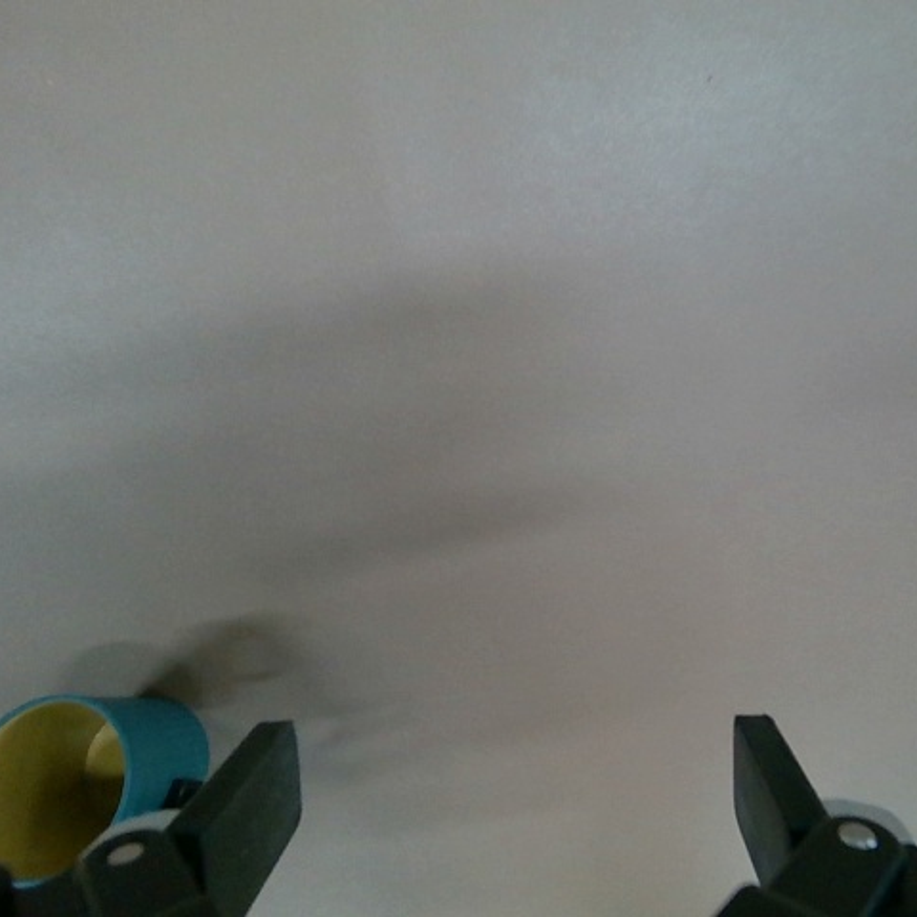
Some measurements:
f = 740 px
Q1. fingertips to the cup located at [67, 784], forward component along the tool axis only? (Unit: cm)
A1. Something like 24.4cm.

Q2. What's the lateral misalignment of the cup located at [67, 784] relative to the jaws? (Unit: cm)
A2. It's 27.4cm to the left.

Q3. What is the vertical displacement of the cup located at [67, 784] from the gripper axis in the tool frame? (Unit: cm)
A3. Should be 15.5cm down.

